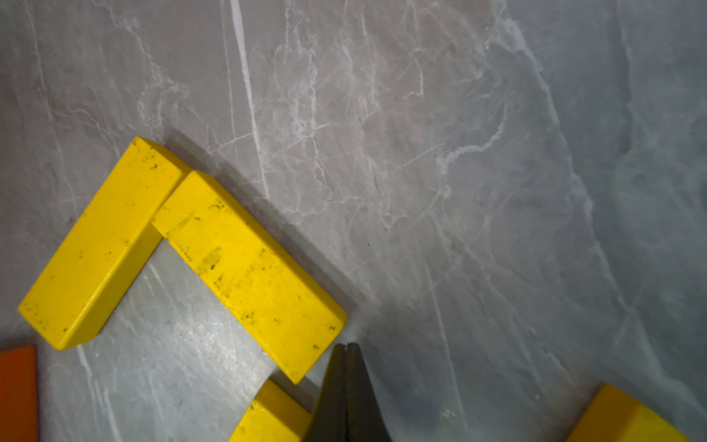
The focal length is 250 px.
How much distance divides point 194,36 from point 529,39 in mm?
168

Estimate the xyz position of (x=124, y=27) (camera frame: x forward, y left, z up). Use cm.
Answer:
(13.8, 12.4, 9.8)

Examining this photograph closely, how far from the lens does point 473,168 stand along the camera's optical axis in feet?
0.367

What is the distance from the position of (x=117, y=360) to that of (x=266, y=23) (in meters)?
0.173

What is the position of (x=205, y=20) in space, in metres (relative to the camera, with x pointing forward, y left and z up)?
(0.133, 0.076, 0.098)

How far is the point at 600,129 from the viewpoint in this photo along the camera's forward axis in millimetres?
108

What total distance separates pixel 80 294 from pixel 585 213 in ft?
0.726

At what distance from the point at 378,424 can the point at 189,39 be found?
0.179 metres

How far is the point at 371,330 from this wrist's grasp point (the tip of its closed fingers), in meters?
0.018

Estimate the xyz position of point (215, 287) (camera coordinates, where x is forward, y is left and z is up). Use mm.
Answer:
(102, 54, -27)

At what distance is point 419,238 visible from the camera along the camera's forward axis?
0.111m

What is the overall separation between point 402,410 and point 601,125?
0.471ft

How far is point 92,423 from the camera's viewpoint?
11.7 centimetres

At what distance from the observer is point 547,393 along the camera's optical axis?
0.328 ft

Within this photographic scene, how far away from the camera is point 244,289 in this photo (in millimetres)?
101

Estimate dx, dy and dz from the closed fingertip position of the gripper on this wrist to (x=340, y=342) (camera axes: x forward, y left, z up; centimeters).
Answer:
(1.4, 0.3, -0.1)

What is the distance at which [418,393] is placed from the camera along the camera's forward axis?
0.343 ft

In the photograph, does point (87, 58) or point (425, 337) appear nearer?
point (425, 337)

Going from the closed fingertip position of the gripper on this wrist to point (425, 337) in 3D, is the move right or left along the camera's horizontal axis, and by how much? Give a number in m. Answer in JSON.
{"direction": "right", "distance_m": 0.033}

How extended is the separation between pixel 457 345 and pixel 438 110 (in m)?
0.098

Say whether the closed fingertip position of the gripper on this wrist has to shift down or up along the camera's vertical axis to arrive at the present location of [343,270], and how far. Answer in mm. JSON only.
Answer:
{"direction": "up", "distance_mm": 27}

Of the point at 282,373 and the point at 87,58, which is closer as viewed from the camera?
the point at 282,373

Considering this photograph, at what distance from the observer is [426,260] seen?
0.110 metres

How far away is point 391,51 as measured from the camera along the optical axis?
121mm
